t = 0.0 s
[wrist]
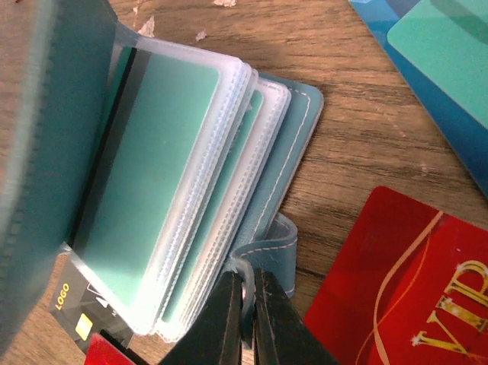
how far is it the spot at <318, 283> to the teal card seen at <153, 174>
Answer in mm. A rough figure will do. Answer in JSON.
{"result_mm": 63}

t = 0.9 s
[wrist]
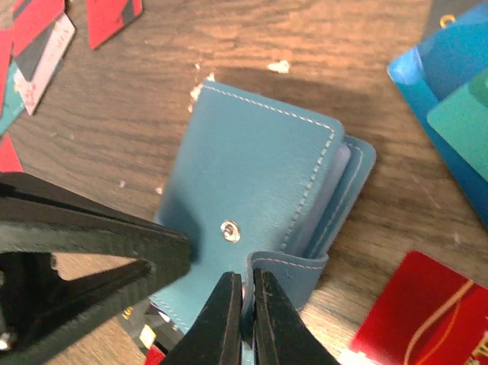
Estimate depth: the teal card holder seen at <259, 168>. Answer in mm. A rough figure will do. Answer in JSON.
{"result_mm": 108}

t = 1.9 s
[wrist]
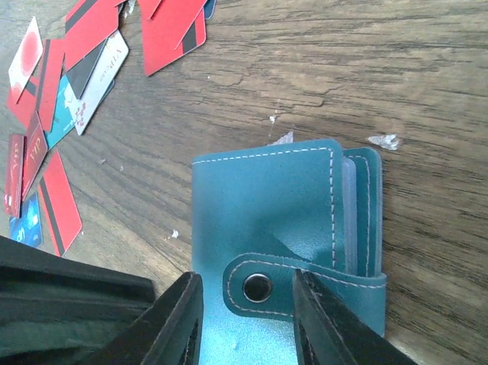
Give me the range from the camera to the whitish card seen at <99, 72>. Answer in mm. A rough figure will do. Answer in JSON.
{"result_mm": 223}

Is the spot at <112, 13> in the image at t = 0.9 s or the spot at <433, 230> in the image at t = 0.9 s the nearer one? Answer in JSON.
{"result": "spot at <433, 230> in the image at t = 0.9 s"}

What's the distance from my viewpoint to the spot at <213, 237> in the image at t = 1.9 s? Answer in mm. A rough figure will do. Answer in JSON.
{"result_mm": 118}

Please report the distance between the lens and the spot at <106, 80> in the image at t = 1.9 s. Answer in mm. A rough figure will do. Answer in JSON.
{"result_mm": 217}

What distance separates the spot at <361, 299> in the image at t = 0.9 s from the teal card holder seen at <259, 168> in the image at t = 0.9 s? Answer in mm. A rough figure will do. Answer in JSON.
{"result_mm": 61}

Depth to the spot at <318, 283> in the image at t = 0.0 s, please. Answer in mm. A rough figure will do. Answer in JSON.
{"result_mm": 97}

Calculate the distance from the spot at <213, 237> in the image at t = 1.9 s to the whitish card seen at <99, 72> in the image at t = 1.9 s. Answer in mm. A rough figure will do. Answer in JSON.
{"result_mm": 177}

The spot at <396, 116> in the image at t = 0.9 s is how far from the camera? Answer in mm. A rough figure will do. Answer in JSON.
{"result_mm": 105}

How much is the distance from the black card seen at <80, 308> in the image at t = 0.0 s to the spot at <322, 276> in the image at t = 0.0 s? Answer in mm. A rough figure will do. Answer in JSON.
{"result_mm": 120}

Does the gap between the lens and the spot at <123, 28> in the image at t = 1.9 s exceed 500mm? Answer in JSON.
{"result": false}

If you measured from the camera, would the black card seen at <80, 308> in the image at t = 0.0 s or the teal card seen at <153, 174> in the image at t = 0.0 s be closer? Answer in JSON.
{"result": "teal card"}

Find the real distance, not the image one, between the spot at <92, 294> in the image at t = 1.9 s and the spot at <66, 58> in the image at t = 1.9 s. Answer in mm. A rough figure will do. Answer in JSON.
{"result_mm": 243}

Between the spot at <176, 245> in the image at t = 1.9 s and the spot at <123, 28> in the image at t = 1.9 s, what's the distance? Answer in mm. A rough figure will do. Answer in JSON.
{"result_mm": 159}

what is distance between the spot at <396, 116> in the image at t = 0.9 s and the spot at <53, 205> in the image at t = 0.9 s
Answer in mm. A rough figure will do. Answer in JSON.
{"result_mm": 129}

